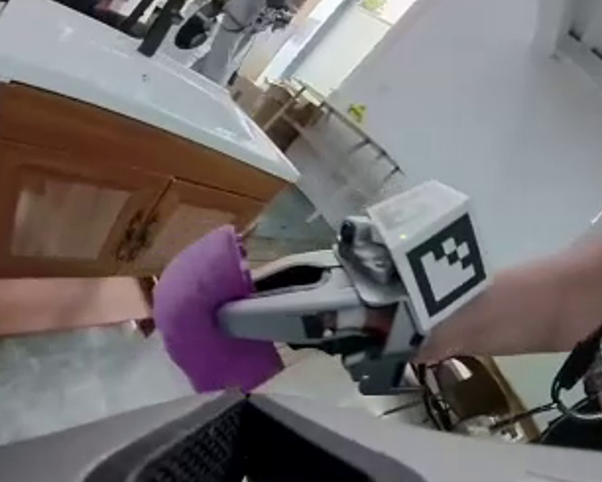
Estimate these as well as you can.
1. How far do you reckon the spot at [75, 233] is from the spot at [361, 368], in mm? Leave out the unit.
502
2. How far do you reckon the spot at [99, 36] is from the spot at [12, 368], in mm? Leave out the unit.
890
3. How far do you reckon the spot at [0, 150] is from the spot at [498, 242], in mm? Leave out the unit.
2967
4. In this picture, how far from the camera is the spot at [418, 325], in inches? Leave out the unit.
7.6
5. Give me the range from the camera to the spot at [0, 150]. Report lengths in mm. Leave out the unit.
246
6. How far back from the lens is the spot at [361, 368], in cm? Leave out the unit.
22.6
